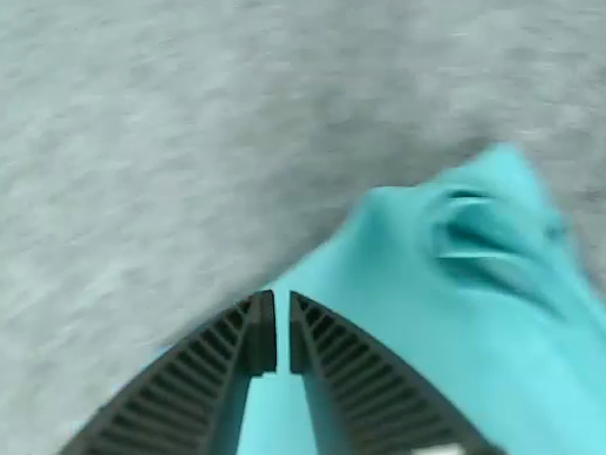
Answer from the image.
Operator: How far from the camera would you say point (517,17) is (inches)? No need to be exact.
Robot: The depth of point (517,17) is 7 inches.
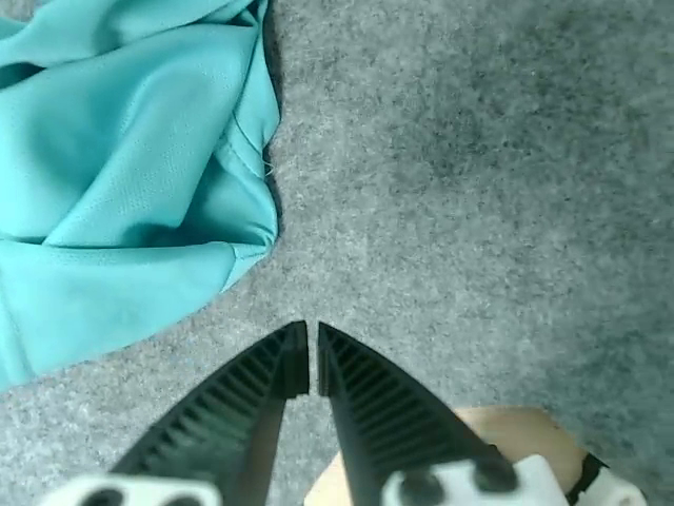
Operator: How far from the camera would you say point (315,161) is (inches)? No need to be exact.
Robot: The depth of point (315,161) is 8 inches.
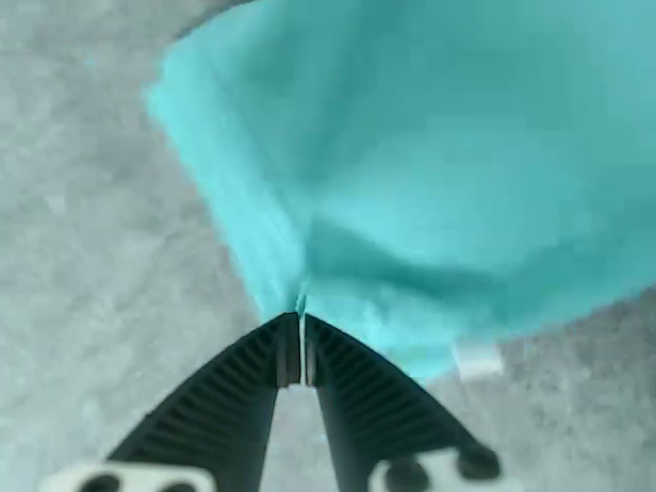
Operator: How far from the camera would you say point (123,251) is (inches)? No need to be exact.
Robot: The depth of point (123,251) is 7 inches.
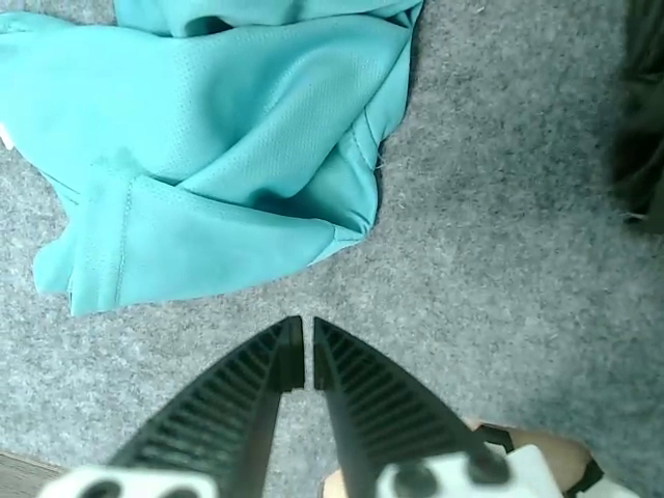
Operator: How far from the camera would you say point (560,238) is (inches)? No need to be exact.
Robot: The depth of point (560,238) is 7 inches.
